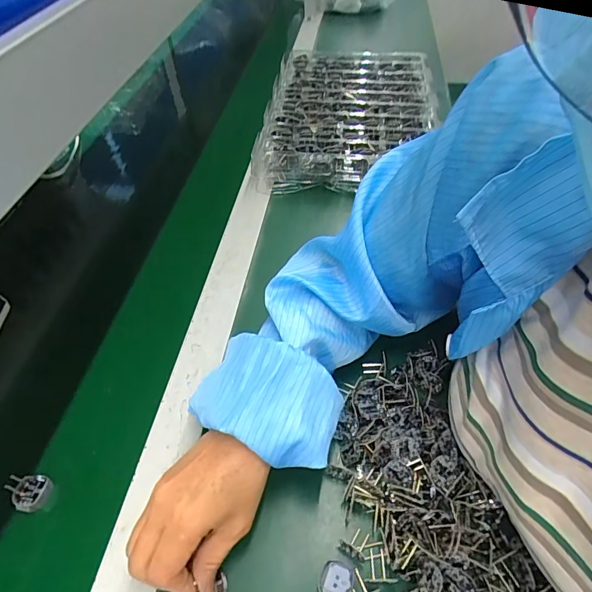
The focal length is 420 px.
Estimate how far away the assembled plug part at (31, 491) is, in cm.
36.1
